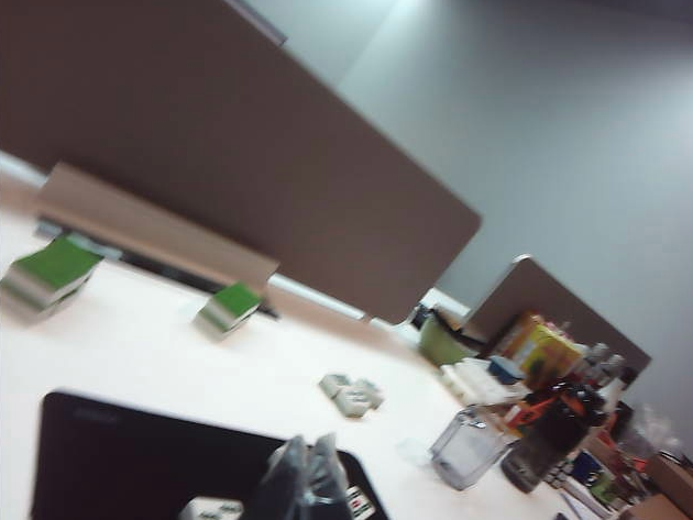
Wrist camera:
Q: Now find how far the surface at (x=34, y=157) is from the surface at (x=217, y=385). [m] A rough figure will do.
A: Roughly 0.39 m.
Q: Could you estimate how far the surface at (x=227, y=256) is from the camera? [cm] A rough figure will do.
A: Roughly 83 cm.
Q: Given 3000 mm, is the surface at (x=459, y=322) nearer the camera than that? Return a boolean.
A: True
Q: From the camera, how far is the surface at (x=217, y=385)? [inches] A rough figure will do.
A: Roughly 22 in.
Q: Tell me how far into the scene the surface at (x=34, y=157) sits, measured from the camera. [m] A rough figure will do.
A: Roughly 0.66 m.
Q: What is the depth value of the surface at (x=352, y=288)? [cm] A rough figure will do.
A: Roughly 105 cm.
